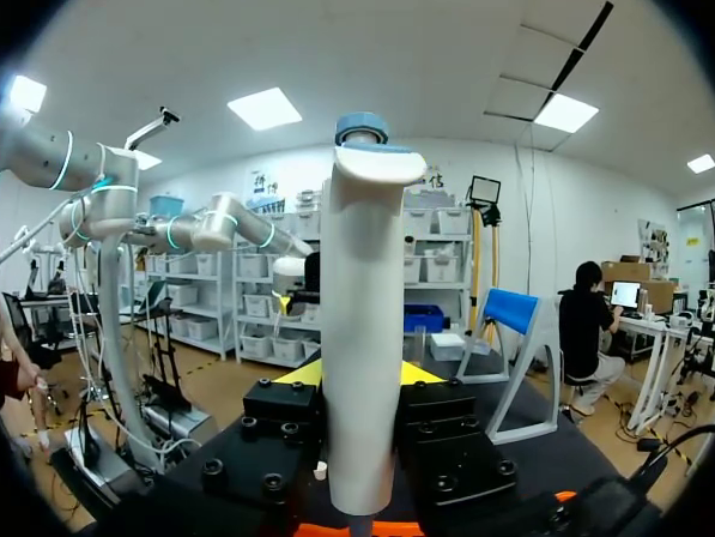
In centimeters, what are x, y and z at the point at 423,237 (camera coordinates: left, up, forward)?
(-57.1, 26.6, 213.6)

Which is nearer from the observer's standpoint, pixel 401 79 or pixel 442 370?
pixel 442 370

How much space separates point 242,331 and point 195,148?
8.266 ft

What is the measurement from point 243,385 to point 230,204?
188.1 centimetres

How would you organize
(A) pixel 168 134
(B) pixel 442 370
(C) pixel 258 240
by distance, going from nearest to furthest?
(B) pixel 442 370
(C) pixel 258 240
(A) pixel 168 134

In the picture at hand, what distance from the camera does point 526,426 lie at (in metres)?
0.35

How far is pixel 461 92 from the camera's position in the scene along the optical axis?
171.5 centimetres

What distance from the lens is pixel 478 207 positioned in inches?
74.85

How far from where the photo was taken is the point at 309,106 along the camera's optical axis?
2090mm

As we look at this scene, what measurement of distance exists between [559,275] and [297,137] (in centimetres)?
358.8

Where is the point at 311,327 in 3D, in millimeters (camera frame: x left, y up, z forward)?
(423, -549, 2282)

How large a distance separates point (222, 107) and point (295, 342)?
8.225 ft

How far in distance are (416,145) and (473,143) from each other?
71.6 centimetres

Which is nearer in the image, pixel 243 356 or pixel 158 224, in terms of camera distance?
pixel 158 224

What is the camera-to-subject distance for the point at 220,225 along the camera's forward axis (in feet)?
2.33

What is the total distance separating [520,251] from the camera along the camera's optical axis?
2419 mm

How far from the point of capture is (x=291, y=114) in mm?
2162

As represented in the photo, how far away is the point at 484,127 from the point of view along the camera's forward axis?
7.284 ft

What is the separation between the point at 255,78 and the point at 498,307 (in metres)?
2.34

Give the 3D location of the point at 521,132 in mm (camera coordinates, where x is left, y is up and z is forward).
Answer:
(-1861, 1549, 2120)

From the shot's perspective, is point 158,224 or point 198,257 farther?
point 198,257

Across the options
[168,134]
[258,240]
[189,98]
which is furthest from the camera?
[168,134]

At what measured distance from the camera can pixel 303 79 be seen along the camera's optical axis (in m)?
1.68
